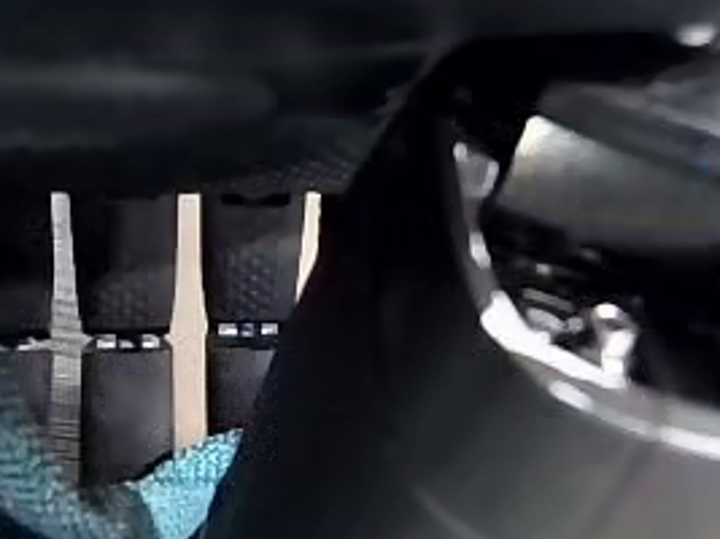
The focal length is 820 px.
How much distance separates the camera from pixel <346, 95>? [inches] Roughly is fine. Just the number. 3
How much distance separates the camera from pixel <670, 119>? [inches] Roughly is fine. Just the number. 3
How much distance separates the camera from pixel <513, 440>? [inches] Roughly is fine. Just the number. 3
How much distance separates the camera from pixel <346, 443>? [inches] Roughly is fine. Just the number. 3
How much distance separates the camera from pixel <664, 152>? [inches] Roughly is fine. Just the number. 3
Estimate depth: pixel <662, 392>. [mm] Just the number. 66
